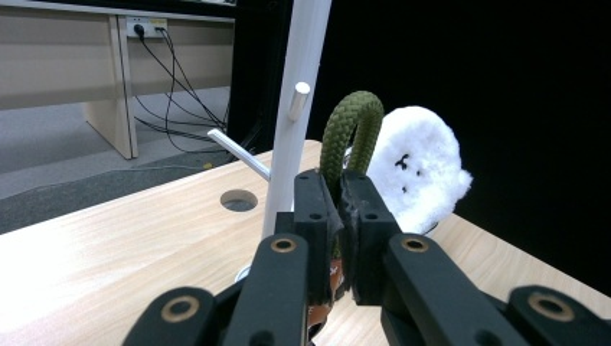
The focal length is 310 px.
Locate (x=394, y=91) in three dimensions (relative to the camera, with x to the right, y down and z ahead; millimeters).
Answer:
(308, -284, 1085)

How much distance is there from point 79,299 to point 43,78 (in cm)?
126.8

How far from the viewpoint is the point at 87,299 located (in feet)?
0.862

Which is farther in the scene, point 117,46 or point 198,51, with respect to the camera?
point 198,51

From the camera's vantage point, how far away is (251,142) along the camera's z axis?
4.916 feet

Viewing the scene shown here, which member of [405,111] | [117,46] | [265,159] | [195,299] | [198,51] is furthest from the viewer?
[198,51]

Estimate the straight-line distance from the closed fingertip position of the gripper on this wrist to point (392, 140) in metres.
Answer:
0.207

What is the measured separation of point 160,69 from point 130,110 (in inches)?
9.30

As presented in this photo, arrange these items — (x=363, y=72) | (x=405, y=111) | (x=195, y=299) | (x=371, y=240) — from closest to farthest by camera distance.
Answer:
(x=195, y=299) → (x=371, y=240) → (x=405, y=111) → (x=363, y=72)

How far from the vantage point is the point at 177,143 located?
1.799 metres

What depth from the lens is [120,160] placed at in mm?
1562

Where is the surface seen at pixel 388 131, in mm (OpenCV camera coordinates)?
(80, -40, 301)

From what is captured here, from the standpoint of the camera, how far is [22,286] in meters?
0.262

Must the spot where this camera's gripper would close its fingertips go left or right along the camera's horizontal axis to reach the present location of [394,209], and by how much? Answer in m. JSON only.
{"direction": "right", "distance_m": 0.079}

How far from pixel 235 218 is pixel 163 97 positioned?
6.986 ft

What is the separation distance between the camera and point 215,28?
155.3 centimetres

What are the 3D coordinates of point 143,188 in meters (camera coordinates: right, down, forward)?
(-0.738, 0.068, 1.418)

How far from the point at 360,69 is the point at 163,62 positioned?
920 millimetres

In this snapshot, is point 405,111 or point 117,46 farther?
point 117,46

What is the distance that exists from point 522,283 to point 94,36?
1.529m

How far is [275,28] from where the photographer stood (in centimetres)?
124.9

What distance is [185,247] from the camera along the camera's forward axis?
13.00 inches

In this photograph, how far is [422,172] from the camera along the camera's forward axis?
0.335 m

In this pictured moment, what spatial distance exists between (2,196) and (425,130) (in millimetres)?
1590

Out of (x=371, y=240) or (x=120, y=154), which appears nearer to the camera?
(x=371, y=240)

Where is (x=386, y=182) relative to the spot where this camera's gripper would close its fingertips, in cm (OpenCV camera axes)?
(7.0, 0.1, 19.3)

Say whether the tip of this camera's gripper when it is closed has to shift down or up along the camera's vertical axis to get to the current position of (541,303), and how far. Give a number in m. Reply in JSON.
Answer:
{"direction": "down", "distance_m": 0.017}
